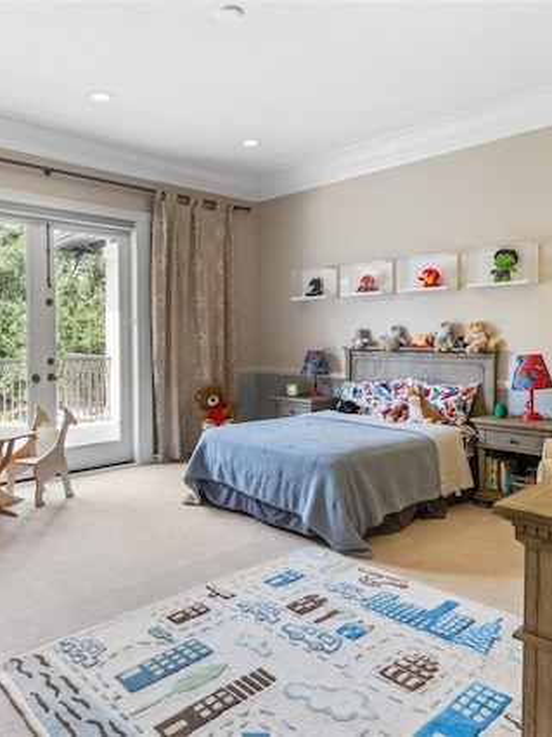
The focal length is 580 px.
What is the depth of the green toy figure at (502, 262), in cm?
418.8
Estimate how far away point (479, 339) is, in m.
4.391
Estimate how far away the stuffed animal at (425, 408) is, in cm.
435.5
